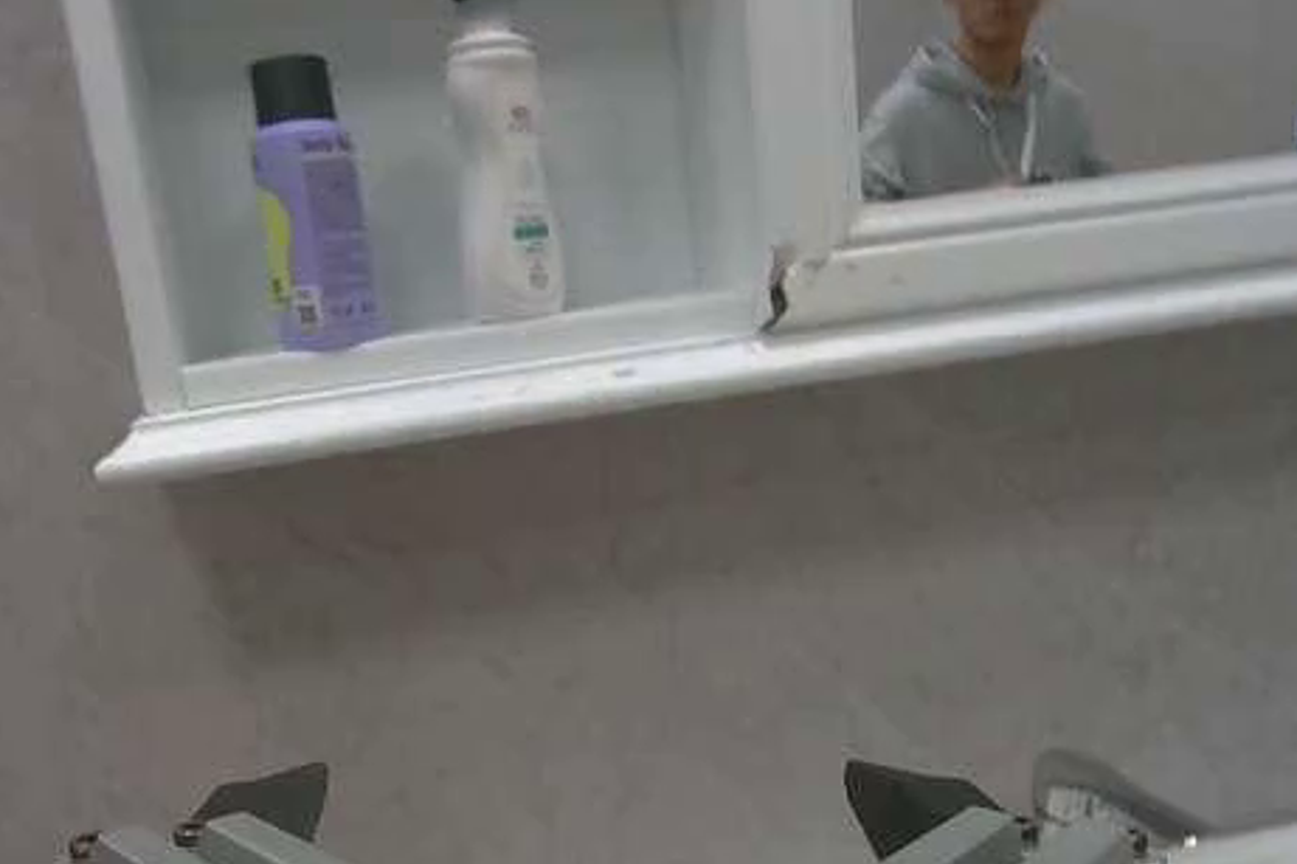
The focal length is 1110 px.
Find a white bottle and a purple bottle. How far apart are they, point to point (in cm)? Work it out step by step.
White bottle: pixel (502, 156), depth ≈ 48.1 cm
Purple bottle: pixel (310, 206), depth ≈ 46.7 cm
Difference across the image ≈ 8.4 cm
Depth difference = 48.1 - 46.7 = 1.4 cm
Total distance = √(difference across the image² + depth difference²) = √(8.4² + 1.4²) = 8.5 cm
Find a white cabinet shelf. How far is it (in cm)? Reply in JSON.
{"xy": [443, 375], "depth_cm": 48.3}
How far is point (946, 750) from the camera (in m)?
0.695
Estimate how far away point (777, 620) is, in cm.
65.4
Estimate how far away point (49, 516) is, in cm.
56.8
